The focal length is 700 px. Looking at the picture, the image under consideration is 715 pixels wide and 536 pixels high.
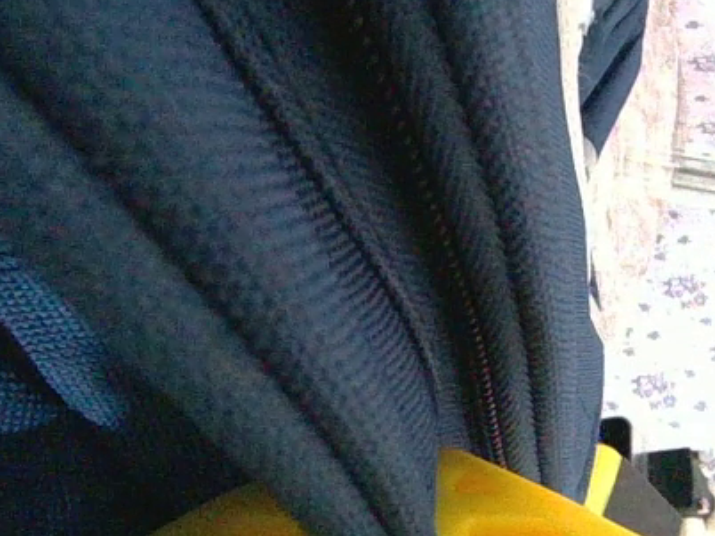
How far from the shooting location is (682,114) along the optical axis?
2.333 feet

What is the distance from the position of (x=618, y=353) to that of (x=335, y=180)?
2.610 feet

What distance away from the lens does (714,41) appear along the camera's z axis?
584 millimetres

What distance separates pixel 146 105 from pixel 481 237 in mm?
39

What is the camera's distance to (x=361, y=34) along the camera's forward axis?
60 millimetres

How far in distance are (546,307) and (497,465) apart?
0.025 m

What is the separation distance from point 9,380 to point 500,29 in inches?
2.31

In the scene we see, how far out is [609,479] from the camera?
0.145m

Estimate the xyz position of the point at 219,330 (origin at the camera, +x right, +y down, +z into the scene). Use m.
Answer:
(-0.009, 0.004, 0.048)

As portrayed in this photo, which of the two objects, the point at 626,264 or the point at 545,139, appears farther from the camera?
the point at 626,264

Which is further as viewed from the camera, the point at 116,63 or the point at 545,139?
the point at 545,139

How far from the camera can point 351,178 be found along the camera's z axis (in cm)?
6.3

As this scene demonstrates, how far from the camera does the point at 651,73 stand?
56.4cm

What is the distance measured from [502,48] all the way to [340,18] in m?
0.015

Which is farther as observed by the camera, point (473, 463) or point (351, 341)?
point (473, 463)

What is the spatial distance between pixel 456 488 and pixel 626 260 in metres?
0.621

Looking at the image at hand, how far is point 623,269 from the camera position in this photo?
2.132ft

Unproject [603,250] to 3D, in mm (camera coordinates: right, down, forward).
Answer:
(205, -15, 574)

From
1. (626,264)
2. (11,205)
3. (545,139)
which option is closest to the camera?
(11,205)

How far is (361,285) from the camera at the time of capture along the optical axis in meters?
0.062

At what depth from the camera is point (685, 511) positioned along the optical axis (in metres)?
0.208

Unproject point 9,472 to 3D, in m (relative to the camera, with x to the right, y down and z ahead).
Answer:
(-0.035, 0.021, 0.072)

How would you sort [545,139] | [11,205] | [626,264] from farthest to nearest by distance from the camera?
[626,264] → [545,139] → [11,205]
